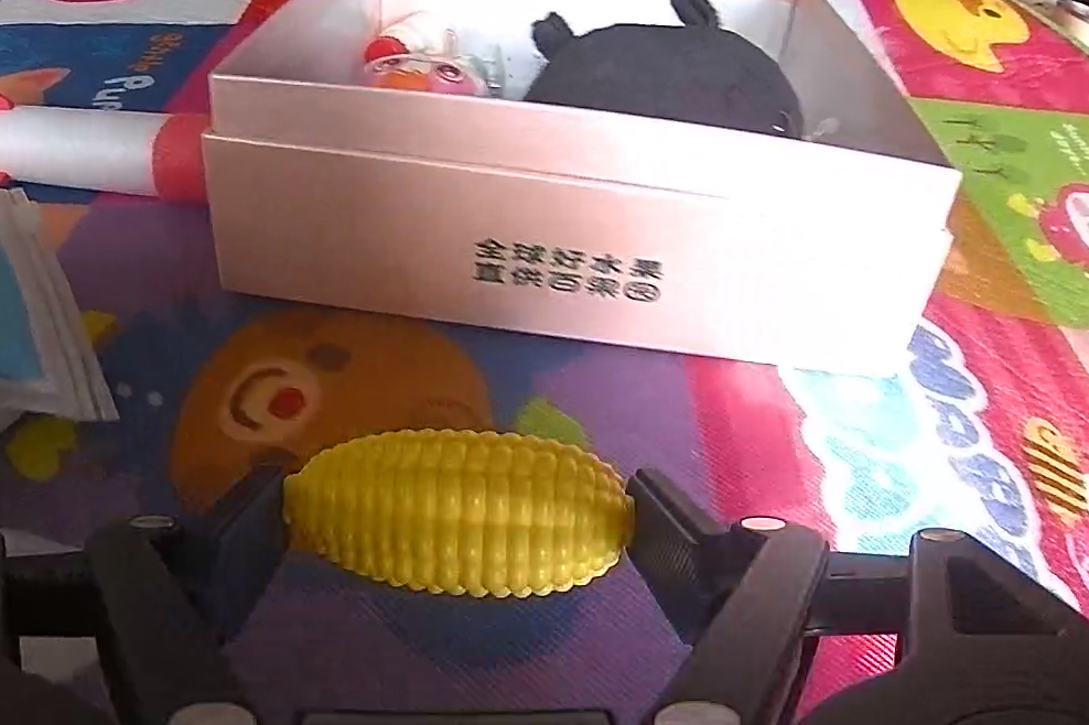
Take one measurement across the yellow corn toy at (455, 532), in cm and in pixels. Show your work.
Physical size ≈ 2.5 cm
Endpoints: (454, 597), (459, 430)
Size in pixels = √((459 - 454)² + (597 - 430)²) = 167 px
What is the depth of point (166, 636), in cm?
6.7
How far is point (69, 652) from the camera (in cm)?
13.9
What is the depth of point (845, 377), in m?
0.217
